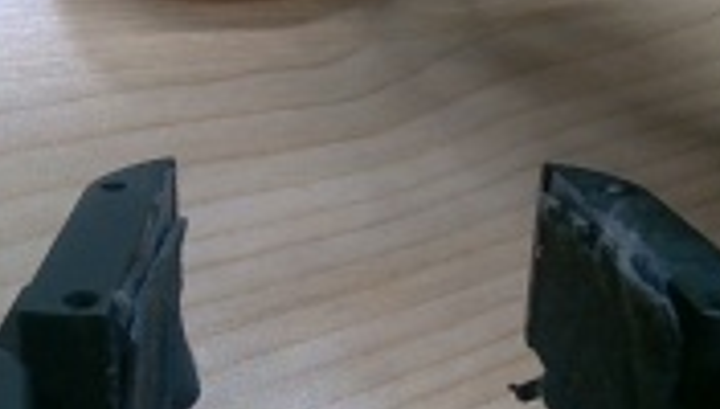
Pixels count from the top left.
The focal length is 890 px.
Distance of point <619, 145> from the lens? roughly 7.6 in
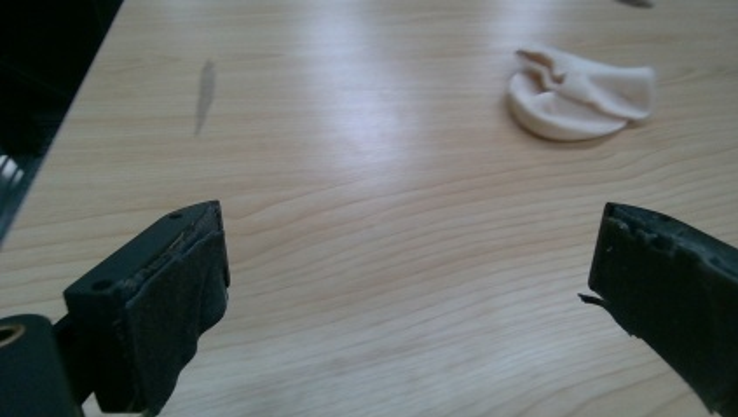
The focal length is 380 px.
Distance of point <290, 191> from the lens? roughly 7.3 in
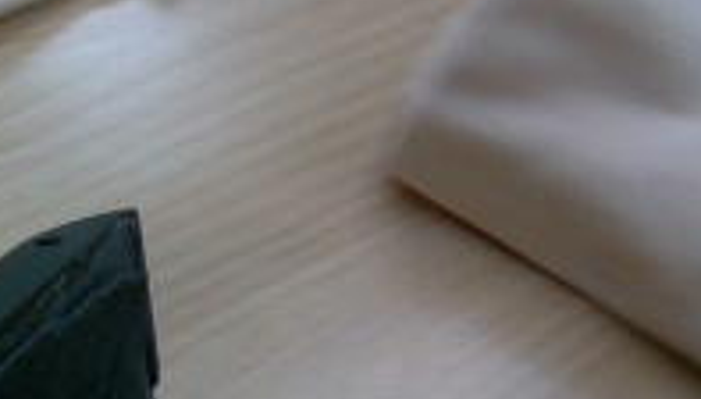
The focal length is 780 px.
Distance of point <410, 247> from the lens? roughly 5.8 in
